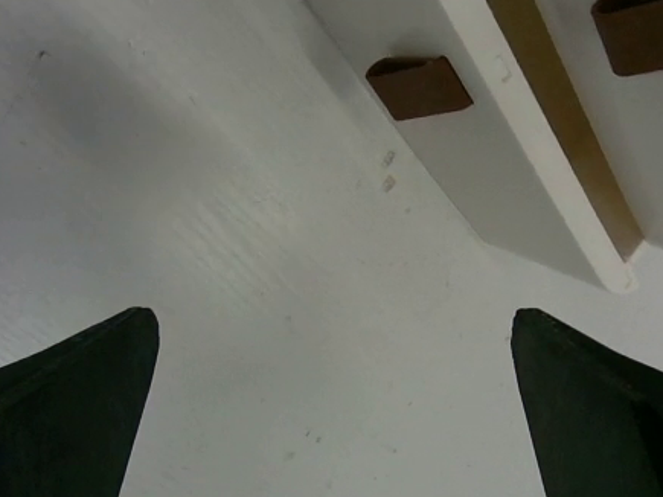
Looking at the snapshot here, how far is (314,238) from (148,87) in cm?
8.9

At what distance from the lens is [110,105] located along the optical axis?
0.198m

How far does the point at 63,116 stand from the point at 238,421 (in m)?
0.142

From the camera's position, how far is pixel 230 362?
249mm

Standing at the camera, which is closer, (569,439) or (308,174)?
(569,439)

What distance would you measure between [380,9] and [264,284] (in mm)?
115

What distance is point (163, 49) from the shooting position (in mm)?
200

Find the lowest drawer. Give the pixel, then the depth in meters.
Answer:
(474,169), 0.235 meters

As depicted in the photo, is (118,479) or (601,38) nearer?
(118,479)

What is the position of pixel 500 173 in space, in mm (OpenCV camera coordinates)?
(63, -28, 221)

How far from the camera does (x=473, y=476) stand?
1.167 ft

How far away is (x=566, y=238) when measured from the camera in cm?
22.8

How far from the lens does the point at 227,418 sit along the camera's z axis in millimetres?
256

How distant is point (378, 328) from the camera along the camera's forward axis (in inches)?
11.17

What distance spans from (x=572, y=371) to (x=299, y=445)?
19.6 centimetres

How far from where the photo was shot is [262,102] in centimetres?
22.2

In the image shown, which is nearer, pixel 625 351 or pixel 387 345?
pixel 387 345

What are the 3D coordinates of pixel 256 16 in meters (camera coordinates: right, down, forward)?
(-0.026, -0.082, 0.211)
